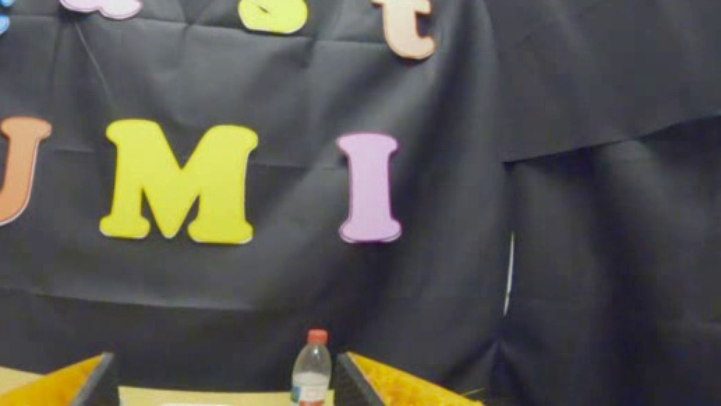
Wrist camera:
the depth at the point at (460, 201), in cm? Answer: 119.7 cm.
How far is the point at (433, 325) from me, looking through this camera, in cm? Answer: 116.9 cm.
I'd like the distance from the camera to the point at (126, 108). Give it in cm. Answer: 92.3 cm.
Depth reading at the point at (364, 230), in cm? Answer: 112.1 cm.
